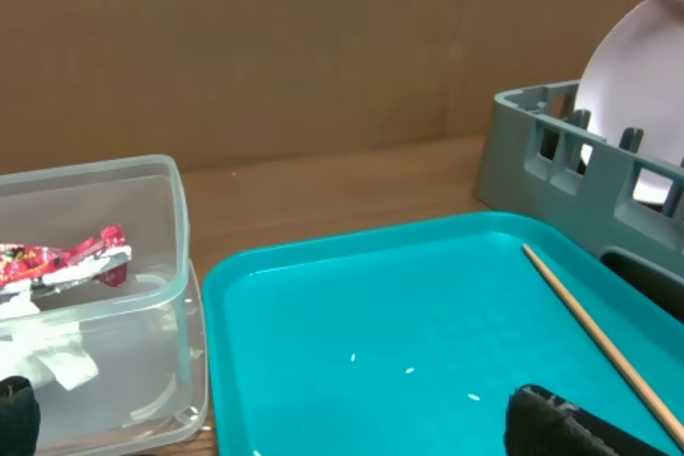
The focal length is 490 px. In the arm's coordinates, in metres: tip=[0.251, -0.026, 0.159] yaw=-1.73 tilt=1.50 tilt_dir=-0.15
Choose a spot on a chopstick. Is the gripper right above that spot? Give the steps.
Chopstick: pixel (668, 419)
Going straight down, the gripper lands: below the picture
Offset right in the picture ≈ 0.207 m
Offset up in the picture ≈ 0.113 m
Picture right, in the arm's axes = (cos(yaw), sin(yaw)) = (cos(-1.73), sin(-1.73)) = (-0.159, -0.987)
Picture up, in the arm's axes = (-sin(yaw), cos(yaw)) = (0.987, -0.159)
Move = offset right × picture right + offset up × picture up = 0.207 × (-0.159, -0.987) + 0.113 × (0.987, -0.159) = (0.079, -0.222) m
New position = tip + move = (0.251, -0.026) + (0.079, -0.222) = (0.330, -0.248) m
Length of the move = √(0.079² + (-0.222)²) = 0.236 m
Lined up (within 0.02 m)? 0.236 ≥ 0.02, so no
